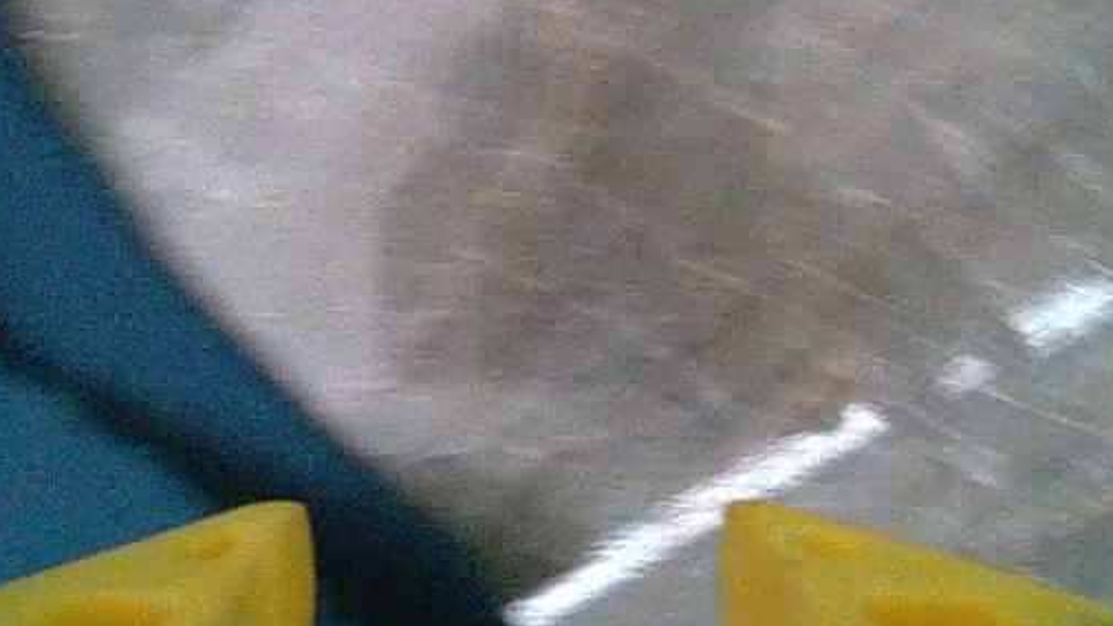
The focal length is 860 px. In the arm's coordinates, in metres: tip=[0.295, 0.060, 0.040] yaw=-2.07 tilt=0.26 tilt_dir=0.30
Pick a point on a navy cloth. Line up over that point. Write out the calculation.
Navy cloth: pixel (20, 400)
Going straight down, the gripper lands at: (551, 416)
Offset right in the picture ≈ -0.080 m
Offset up in the picture ≈ -0.002 m
Picture right, in the arm's axes = (cos(yaw), sin(yaw)) = (cos(-2.07), sin(-2.07)) = (-0.479, -0.878)
Picture up, in the arm's axes = (-sin(yaw), cos(yaw)) = (0.878, -0.479)
Move = offset right × picture right + offset up × picture up = -0.080 × (-0.479, -0.878) + (-0.002) × (0.878, -0.479) = (0.037, 0.071) m
Goal = tip + move = (0.295, 0.060) + (0.037, 0.071) = (0.332, 0.131) m
Length of the move = √(0.037² + 0.071²) = 0.080 m
Already lined up (within 0.02 m)? 0.080 ≥ 0.02, so no
